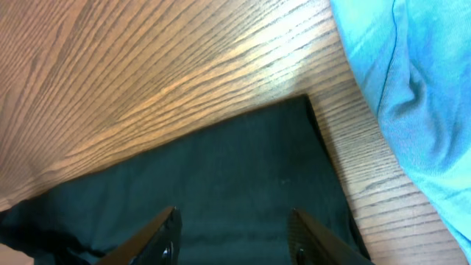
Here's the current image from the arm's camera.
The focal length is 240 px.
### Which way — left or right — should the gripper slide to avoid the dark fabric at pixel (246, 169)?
left

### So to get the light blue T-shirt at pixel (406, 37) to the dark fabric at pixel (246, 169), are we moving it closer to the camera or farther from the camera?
farther

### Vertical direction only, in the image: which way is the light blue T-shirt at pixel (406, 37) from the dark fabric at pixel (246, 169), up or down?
up

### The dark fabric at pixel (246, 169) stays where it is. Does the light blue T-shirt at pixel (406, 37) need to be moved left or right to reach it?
left

